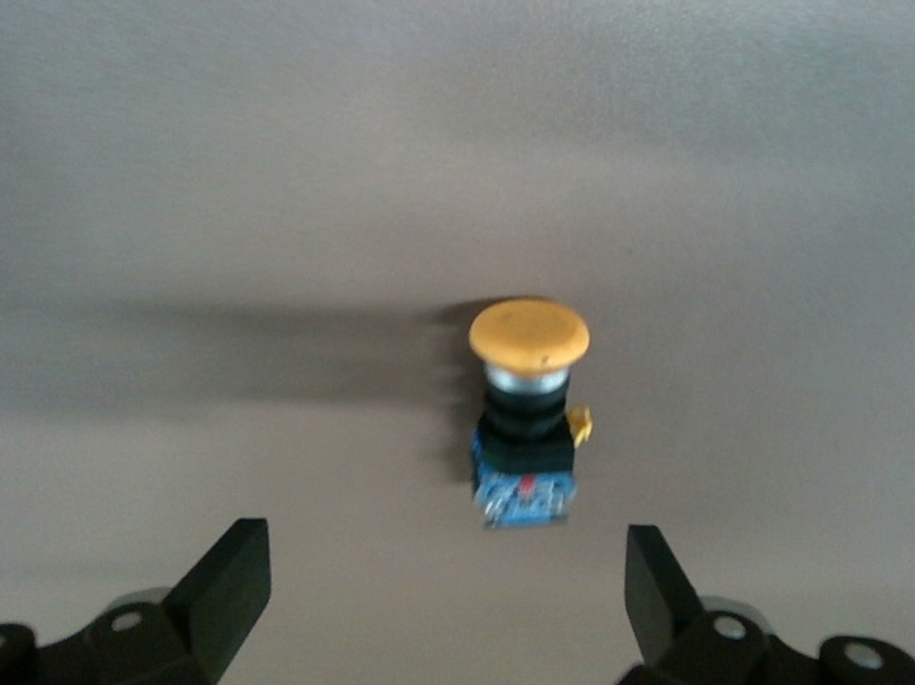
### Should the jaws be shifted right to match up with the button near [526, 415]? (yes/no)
yes

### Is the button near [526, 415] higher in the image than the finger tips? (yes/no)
yes

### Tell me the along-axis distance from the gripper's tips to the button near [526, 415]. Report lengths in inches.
1.7

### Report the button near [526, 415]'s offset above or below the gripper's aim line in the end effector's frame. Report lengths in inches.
1.2 up

